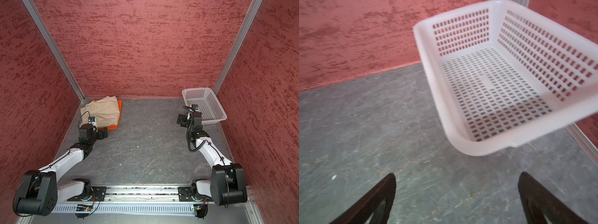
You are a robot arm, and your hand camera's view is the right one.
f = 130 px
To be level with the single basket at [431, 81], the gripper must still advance 133 mm.
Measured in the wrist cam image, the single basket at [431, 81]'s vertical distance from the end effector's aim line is 35 mm up.
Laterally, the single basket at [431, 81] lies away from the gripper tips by 35 mm left.
